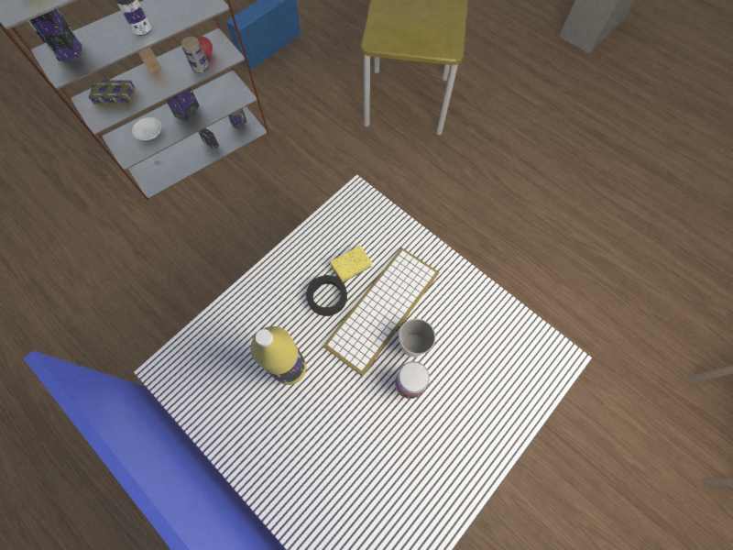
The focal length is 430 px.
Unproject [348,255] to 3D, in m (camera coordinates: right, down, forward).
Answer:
(-0.050, -0.055, 1.208)

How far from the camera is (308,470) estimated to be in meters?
1.022

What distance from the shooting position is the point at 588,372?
1.771 m

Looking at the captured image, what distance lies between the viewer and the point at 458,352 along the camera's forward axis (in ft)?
3.717

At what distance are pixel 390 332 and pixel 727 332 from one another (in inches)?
64.08

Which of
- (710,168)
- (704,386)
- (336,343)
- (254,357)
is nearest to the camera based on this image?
(254,357)

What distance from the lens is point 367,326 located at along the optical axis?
114.5 centimetres

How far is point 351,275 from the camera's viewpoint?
1195mm

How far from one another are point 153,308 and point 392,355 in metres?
1.239

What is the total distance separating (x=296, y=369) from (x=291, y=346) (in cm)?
12.7

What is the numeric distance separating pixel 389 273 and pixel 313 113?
1.432m

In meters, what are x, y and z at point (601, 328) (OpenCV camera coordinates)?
(1.000, 0.228, 1.843)

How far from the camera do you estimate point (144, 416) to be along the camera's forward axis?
102.2cm

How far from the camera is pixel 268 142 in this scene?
7.287ft

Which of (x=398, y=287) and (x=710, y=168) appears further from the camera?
(x=710, y=168)

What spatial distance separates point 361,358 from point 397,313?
153 mm

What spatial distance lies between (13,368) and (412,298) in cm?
171.1

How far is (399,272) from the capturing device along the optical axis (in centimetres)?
120.2

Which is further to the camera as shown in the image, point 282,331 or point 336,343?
point 336,343

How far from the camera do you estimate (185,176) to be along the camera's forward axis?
2131 mm

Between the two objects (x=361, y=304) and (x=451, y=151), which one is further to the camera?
(x=451, y=151)

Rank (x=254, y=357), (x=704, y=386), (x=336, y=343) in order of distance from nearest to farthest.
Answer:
(x=254, y=357), (x=336, y=343), (x=704, y=386)

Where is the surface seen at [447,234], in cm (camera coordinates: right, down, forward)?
(37.8, -19.0, 201.7)
